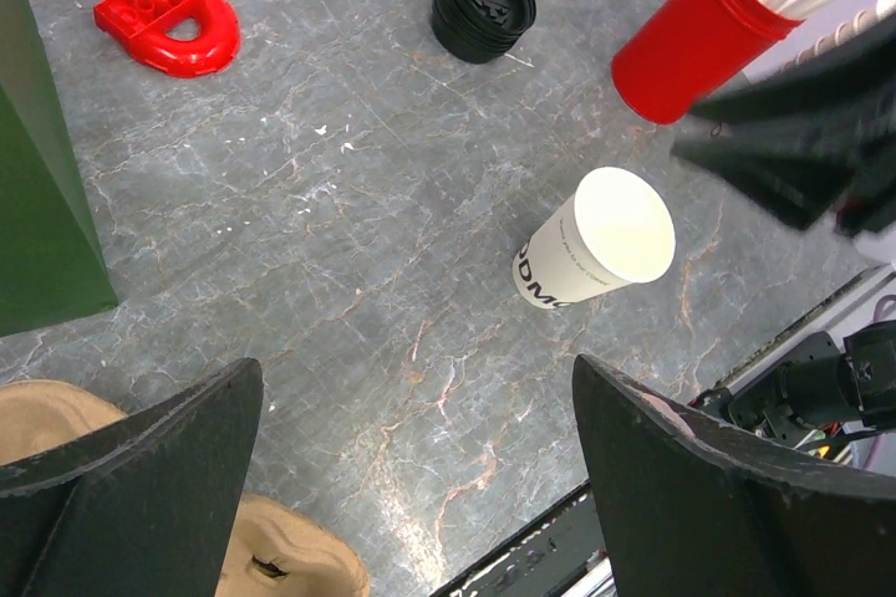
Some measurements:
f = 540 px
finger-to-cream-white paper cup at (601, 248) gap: 255 millimeters
